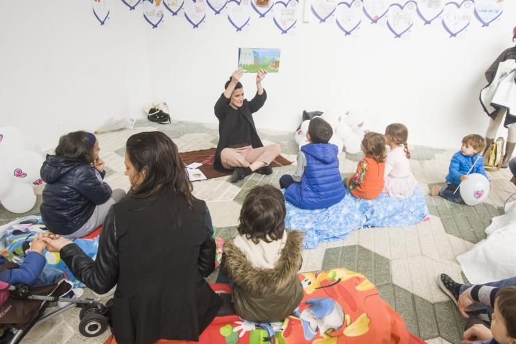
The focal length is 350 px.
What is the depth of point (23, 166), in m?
3.098
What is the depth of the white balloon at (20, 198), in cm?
309.4
